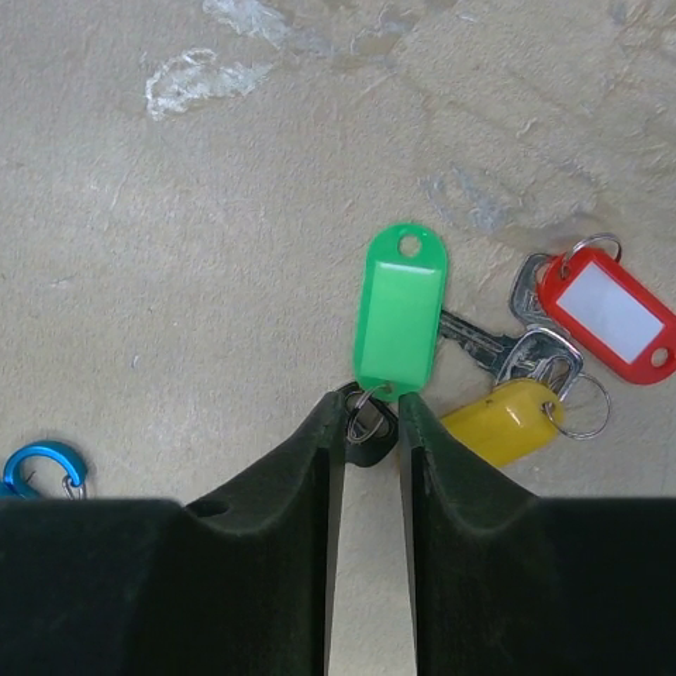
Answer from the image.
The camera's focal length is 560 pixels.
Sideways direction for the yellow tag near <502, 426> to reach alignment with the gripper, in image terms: left.
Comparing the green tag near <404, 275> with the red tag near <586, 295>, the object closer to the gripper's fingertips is the green tag.
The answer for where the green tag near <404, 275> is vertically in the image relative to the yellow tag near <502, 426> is up.
